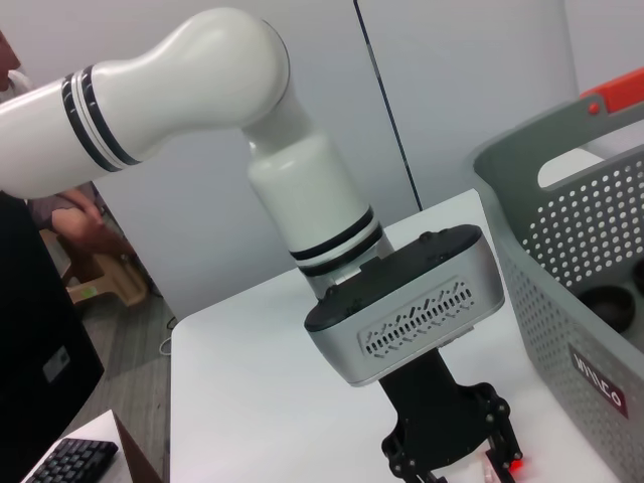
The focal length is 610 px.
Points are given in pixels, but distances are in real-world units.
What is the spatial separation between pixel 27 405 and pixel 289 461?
0.458 metres

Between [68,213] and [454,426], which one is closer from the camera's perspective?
[454,426]

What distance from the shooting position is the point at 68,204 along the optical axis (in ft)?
7.380

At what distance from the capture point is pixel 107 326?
2352 mm

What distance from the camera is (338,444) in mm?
525

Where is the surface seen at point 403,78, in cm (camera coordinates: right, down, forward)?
(9.4, -20.9, 76.7)

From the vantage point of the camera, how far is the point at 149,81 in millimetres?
333

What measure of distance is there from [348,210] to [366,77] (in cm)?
42.6

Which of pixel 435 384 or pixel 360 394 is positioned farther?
pixel 360 394

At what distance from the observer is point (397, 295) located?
0.335m

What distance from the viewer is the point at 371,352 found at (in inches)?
13.63

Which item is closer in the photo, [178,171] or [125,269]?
[178,171]

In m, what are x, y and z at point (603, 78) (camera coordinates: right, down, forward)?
(0.325, -0.197, 0.727)

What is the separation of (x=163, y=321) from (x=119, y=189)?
4.999ft

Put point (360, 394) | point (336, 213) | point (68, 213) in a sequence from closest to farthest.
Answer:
point (336, 213)
point (360, 394)
point (68, 213)

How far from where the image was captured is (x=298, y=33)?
2.368 ft

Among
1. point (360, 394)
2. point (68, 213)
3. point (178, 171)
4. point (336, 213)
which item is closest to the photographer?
point (336, 213)

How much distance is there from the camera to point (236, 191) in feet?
2.632

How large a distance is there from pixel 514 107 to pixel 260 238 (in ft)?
1.253

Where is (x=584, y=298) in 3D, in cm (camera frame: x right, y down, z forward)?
(22.3, 4.6, 53.5)

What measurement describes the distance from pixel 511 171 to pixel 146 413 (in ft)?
5.269

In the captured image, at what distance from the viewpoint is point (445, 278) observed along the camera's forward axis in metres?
0.336

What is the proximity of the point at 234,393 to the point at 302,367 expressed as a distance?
2.96 inches
